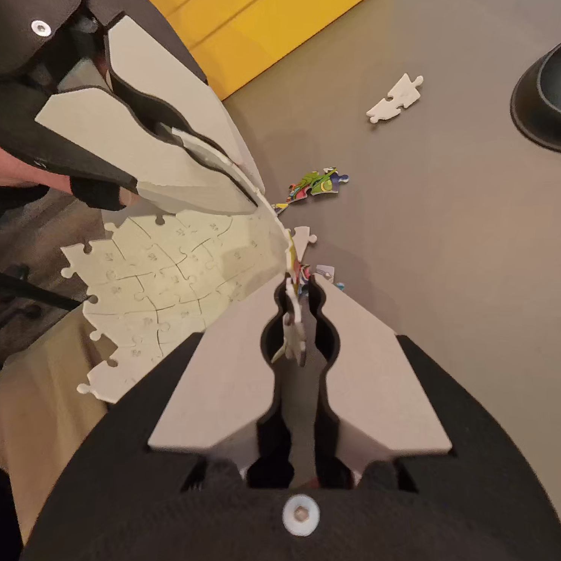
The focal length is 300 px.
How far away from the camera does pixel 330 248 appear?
0.202 meters

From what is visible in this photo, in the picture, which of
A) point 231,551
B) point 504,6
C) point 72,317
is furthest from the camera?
point 72,317

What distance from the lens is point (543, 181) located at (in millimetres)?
161

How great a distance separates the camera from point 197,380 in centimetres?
7.8

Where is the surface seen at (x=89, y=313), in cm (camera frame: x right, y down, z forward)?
(-10.8, 2.0, 18.1)

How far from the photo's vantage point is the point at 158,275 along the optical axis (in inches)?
7.53

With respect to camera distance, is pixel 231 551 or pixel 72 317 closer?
pixel 231 551

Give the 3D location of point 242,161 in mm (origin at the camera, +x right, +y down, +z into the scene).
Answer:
(-18, -58, 159)

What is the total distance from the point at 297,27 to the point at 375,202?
8.10 inches

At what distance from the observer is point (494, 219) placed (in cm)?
16.4

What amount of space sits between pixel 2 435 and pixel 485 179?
1.322 ft

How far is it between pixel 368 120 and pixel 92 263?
0.212 m

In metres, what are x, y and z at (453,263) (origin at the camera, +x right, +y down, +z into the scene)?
(0.096, -0.009, 0.164)

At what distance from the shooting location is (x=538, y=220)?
0.505 feet

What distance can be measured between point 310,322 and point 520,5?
0.866 feet

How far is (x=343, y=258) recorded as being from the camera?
0.194 metres

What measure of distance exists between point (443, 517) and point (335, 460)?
0.115 m

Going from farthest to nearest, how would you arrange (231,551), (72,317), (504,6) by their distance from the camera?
(72,317), (504,6), (231,551)

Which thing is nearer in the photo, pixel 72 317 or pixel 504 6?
pixel 504 6

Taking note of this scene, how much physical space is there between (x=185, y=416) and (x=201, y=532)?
2.7cm

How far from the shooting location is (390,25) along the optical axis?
26.7 cm

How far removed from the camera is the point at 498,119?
18.9cm
